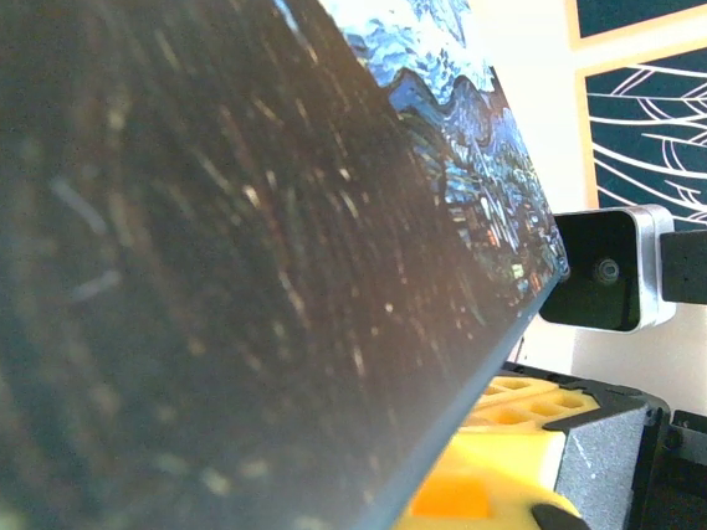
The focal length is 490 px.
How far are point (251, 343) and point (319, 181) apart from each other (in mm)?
22

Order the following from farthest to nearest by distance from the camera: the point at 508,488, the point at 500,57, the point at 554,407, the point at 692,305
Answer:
the point at 500,57
the point at 692,305
the point at 554,407
the point at 508,488

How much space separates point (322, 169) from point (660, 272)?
0.479 feet

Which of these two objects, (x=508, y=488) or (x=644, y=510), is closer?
(x=508, y=488)

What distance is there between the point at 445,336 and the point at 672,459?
12.7 centimetres

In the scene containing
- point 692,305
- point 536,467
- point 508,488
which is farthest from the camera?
point 692,305

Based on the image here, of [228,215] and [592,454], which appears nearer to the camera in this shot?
[228,215]

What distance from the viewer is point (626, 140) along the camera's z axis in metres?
0.56

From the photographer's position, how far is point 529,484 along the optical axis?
68 millimetres

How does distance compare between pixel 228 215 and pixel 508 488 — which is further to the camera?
pixel 508 488

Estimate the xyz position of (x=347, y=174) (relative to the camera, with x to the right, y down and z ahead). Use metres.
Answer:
(-0.001, -0.012, 0.063)

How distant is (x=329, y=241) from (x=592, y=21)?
2.030 feet

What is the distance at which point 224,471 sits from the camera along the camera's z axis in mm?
39

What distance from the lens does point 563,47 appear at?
561mm

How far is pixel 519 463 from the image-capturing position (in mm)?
113

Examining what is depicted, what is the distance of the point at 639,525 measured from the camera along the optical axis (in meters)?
0.14

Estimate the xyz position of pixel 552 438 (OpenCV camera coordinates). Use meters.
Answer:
(0.046, 0.040, 0.113)

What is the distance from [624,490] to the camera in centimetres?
12.8

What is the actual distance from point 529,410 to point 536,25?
0.56m

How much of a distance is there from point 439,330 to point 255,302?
0.03 metres

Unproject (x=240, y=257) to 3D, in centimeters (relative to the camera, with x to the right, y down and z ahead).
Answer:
(-1.1, -0.1, 4.6)

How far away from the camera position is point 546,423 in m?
0.12

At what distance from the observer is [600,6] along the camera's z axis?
1.760 ft
